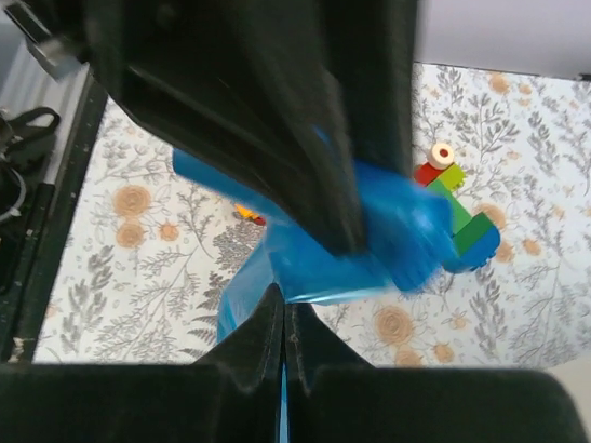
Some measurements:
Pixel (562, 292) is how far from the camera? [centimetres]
46.2 centimetres

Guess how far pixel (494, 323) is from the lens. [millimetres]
436 millimetres

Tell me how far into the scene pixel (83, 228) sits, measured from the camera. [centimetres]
43.2 centimetres

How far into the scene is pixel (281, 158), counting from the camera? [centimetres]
10.6 centimetres

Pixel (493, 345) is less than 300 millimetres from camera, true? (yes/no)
No

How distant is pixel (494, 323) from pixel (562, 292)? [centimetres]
9.5 centimetres

